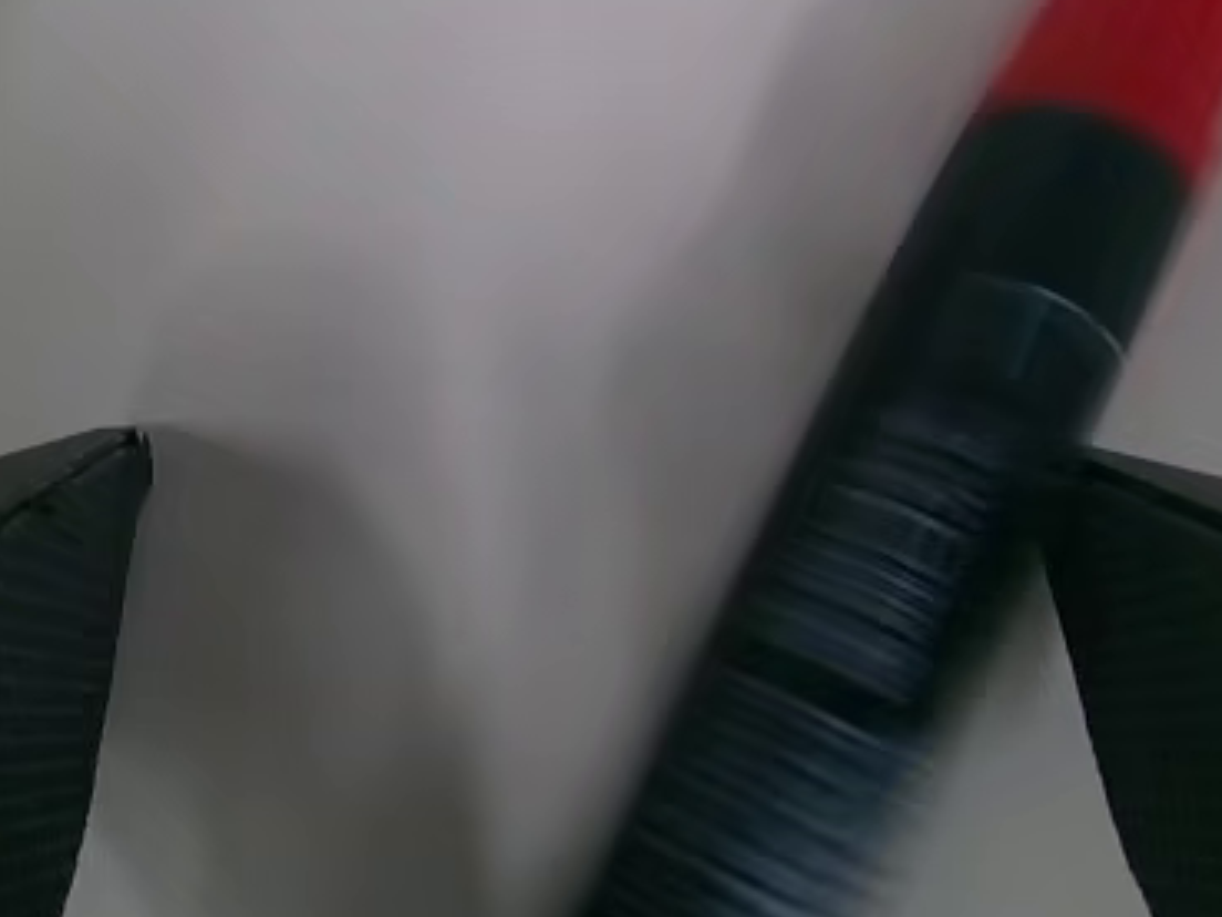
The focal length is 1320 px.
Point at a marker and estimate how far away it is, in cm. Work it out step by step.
Position in the image: (991, 446)
Edges: (791, 469), (1021, 580)
Apparent size = √((1021 − 791)² + (580 − 469)²) = 255 px
Actual size ≈ 1.7 cm
Depth = focal length × actual size / apparent size = 1320 × 1.7 / 255 = 8.8 cm
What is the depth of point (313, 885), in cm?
9.5
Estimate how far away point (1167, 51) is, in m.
0.096
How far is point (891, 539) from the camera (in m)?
0.087
